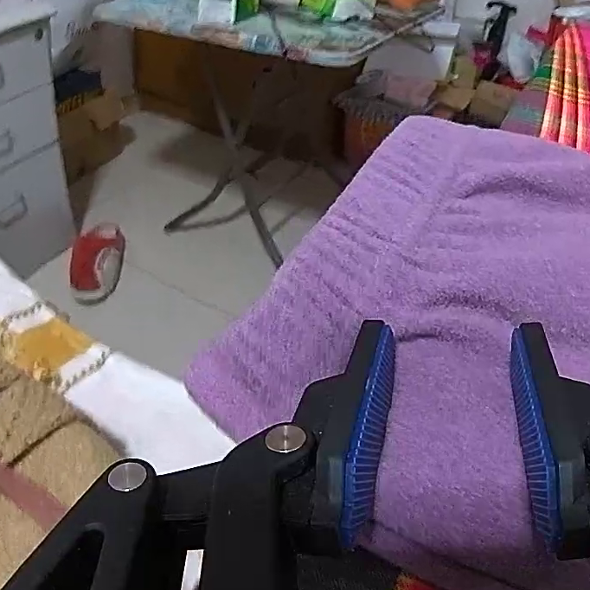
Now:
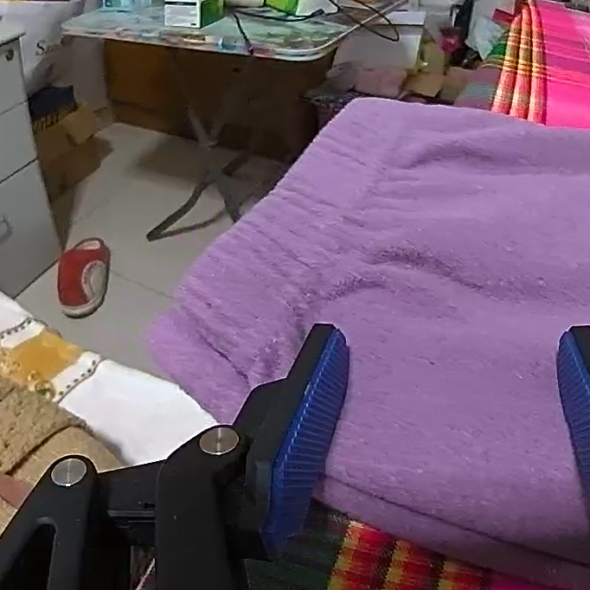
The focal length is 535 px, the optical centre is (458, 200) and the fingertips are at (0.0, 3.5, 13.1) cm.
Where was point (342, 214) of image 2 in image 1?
[397, 251]
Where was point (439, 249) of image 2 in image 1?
[501, 292]
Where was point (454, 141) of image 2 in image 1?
[512, 172]
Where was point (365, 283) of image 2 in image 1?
[420, 331]
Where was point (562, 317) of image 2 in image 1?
out of view
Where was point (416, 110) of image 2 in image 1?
[473, 135]
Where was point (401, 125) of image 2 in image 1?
[459, 150]
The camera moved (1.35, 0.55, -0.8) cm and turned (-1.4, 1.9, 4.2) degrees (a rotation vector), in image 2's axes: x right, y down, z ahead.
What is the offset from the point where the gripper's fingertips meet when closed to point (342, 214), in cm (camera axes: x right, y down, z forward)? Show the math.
In image 1: (397, 251)
Lens distortion: small
With the camera's turn undone = (397, 251) rotated by (1.4, -1.9, -4.2) degrees = (383, 243)
Disparity in x = 383 − 342 = 41 px
Pixels from centre = 383 − 458 = -75 px
Depth = (focal length × move right − pixels from centre × move ahead) ÷ disparity = (535 × 1.35 − (-75) × (-0.8)) ÷ 41 = (722.25 − 60) ÷ 41 = 662.25 ÷ 41 = 16.2 cm
Right of the camera = (x − centre x) × depth ÷ focal length = (342 − 458) × 16.2 ÷ 535 = -3.5 cm
Down from the camera = (y − centre y) × depth ÷ focal length = (214 − 200) × 16.2 ÷ 535 = 0.4 cm
From the fingertips = (right, down, depth) − fingertips = (-3.5, 0.4, 16.2) − (0.0, 3.5, 13.1) = (-3.5, -3.1, 3.1) cm
Between the fingers? no
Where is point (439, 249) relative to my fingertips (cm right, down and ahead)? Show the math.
In image 1: (501, 292)
Lens distortion: small
With the camera's turn undone = (501, 292) rotated by (1.4, -1.9, -4.2) degrees = (489, 276)
Disparity in x = 489 − 439 = 50 px
Pixels from centre = 489 − 458 = 31 px
Depth = (focal length × move right − pixels from centre × move ahead) ÷ disparity = (535 × 1.35 − 31 × (-0.8)) ÷ 50 = (722.25 − (-24.8)) ÷ 50 = 747.05 ÷ 50 = 14.9 cm
Right of the camera = (x − centre x) × depth ÷ focal length = (439 − 458) × 14.9 ÷ 535 = -0.5 cm
Down from the camera = (y − centre y) × depth ÷ focal length = (249 − 200) × 14.9 ÷ 535 = 1.4 cm
From the fingertips = (right, down, depth) − fingertips = (-0.5, 1.4, 14.9) − (0.0, 3.5, 13.1) = (-0.5, -2.1, 1.8) cm
Between the fingers? no
